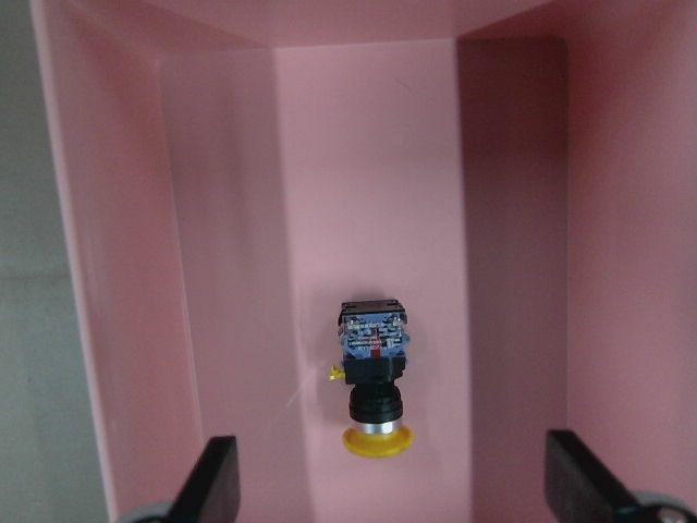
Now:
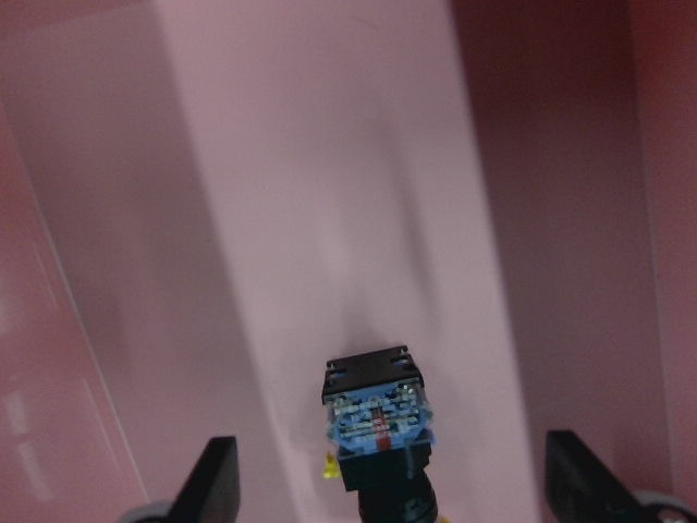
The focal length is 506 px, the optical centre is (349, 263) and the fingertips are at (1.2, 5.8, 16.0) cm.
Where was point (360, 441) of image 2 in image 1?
[361, 350]
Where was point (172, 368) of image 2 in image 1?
[234, 293]
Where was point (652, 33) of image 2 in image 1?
[581, 113]
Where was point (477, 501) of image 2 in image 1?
[429, 420]
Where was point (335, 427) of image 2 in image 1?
[346, 338]
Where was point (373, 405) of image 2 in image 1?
[373, 326]
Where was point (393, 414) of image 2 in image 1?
[385, 334]
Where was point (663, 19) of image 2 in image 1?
[587, 106]
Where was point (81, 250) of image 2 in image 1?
[191, 199]
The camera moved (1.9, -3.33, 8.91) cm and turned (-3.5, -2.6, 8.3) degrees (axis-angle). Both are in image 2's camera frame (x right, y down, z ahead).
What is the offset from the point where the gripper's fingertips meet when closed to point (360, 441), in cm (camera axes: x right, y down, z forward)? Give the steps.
In image 1: (361, 350)
Lens distortion: small
Corrected for the turn = (361, 350) rotated by (3.5, 2.6, -8.3) degrees = (394, 314)
Parallax in y = 314 - 441 = -127 px
Pixels from centre = 314 - 263 = 51 px
Depth = (focal length × move down - pixels from centre × move ahead) / parallax = (506 × (-3.33) - 51 × 8.91) / (-127) = (-1684.98 - 454.41) / (-127) = -2139.39 / (-127) = 16.8 cm
Right of the camera = (x - centre x) × depth / focal length = (360 - 349) × 16.8 / 506 = 0.4 cm
Down from the camera = (y - centre y) × depth / focal length = (441 - 263) × 16.8 / 506 = 5.9 cm
From the fingertips = (right, down, depth) - fingertips = (0.4, 5.9, 16.8) - (1.2, 5.8, 16.0) = (-0.8, 0.1, 0.8) cm
Is that point where the fingertips would close? maybe
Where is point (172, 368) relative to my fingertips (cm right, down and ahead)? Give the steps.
In image 1: (234, 293)
Lens distortion: small
Corrected for the turn = (234, 293) rotated by (3.5, 2.6, -8.3) degrees = (261, 276)
Parallax in y = 276 - 368 = -92 px
Pixels from centre = 276 - 263 = 13 px
Depth = (focal length × move down - pixels from centre × move ahead) / parallax = (506 × (-3.33) - 13 × 8.91) / (-92) = (-1684.98 - 115.83) / (-92) = -1800.81 / (-92) = 19.6 cm
Right of the camera = (x - centre x) × depth / focal length = (172 - 349) × 19.6 / 506 = -6.9 cm
Down from the camera = (y - centre y) × depth / focal length = (368 - 263) × 19.6 / 506 = 4.1 cm
From the fingertips = (right, down, depth) - fingertips = (-6.9, 4.1, 19.6) - (1.2, 5.8, 16.0) = (-8.1, -1.7, 3.6) cm
Is that point where the fingertips would close? no
